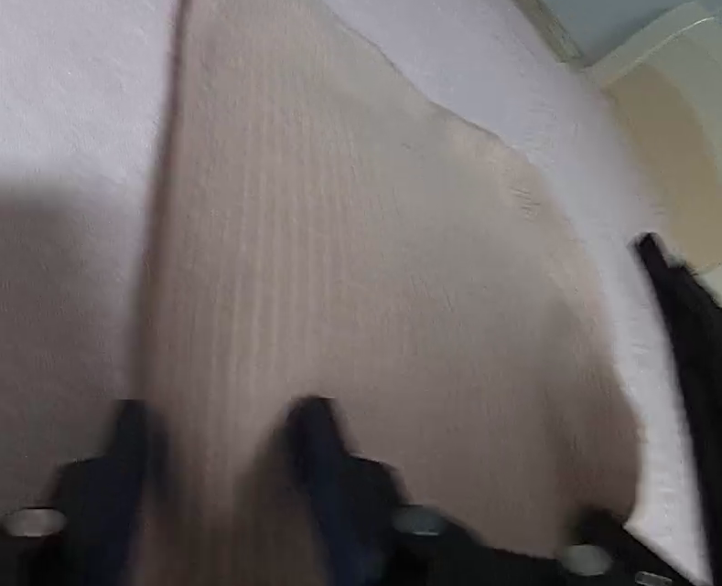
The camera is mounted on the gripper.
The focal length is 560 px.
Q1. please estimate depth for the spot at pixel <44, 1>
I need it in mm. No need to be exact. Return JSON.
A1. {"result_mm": 174}

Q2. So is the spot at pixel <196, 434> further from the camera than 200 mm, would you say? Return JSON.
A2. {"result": false}

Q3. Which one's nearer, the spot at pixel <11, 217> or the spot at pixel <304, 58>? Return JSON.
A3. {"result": "spot at pixel <11, 217>"}

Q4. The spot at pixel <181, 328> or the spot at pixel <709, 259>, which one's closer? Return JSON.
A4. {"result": "spot at pixel <181, 328>"}

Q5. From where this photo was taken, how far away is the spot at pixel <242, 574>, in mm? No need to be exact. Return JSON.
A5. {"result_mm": 119}

